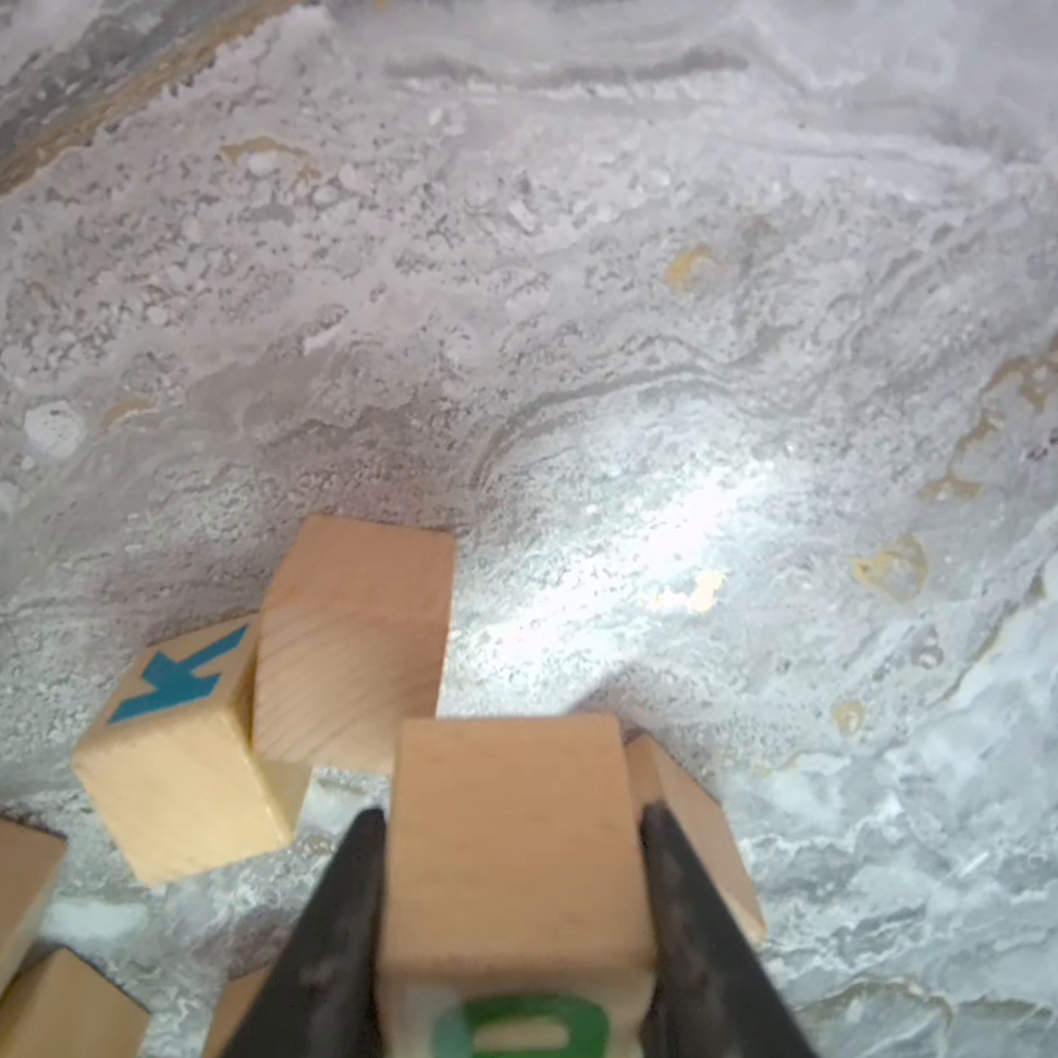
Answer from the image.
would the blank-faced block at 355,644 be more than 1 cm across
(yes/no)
yes

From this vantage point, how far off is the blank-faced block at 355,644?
I'd estimate 11.8 cm.

